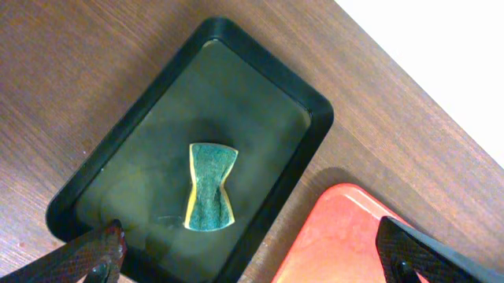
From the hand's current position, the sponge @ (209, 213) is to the left.
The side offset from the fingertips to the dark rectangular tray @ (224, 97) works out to 34 mm left.
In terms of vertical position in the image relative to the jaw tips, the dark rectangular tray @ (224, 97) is further up.
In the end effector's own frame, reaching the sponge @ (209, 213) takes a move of 45 mm left, 113 mm down and 137 mm forward.
